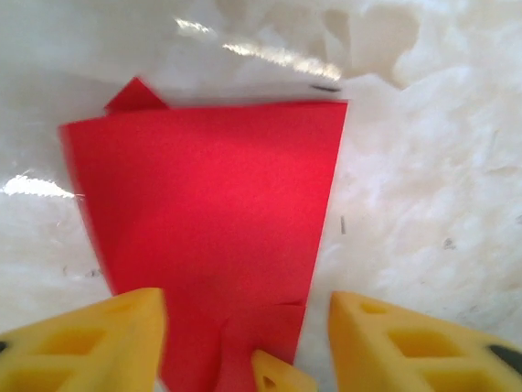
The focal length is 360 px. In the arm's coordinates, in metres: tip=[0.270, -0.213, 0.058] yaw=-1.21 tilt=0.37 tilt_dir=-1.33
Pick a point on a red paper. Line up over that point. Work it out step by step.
Red paper: pixel (206, 200)
Spot straight below the gripper: (203, 217)
Gap right in the picture ≈ 0.001 m
Gap up in the picture ≈ 0.008 m
Picture right, in the arm's axes = (cos(yaw), sin(yaw)) = (cos(-1.21), sin(-1.21)) = (0.353, -0.936)
Picture up, in the arm's axes = (-sin(yaw), cos(yaw)) = (0.936, 0.353)
Move = gap right × picture right + gap up × picture up = 0.001 × (0.353, -0.936) + 0.008 × (0.936, 0.353) = (0.008, 0.002) m
Target = tip + move = (0.270, -0.213) + (0.008, 0.002) = (0.278, -0.211) m
Distance to move = √(0.008² + 0.002²) = 0.008 m
Lined up before moving (within 0.02 m)? 0.008 < 0.02, so yes
